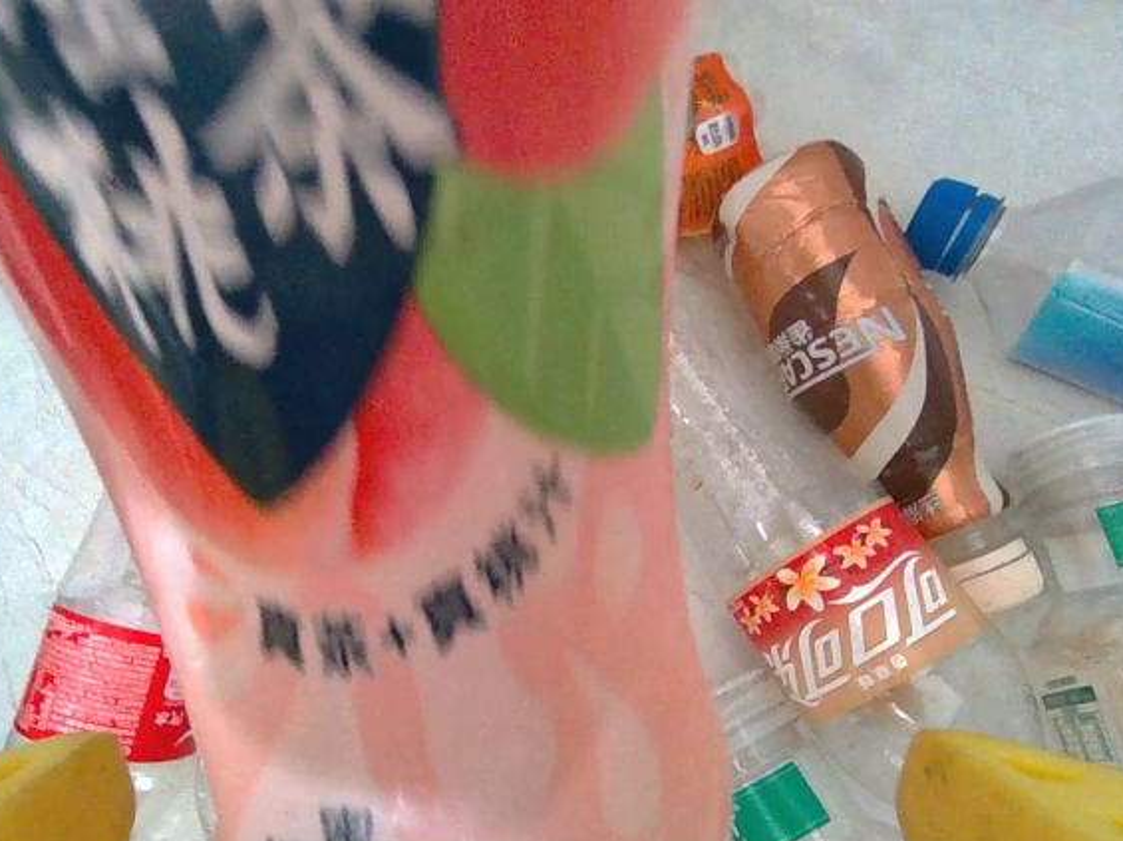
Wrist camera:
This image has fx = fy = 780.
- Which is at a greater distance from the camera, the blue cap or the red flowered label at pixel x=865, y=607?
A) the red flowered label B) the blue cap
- B
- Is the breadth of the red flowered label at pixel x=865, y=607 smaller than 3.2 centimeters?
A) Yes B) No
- B
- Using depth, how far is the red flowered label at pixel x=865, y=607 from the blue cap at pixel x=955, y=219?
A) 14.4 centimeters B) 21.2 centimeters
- A
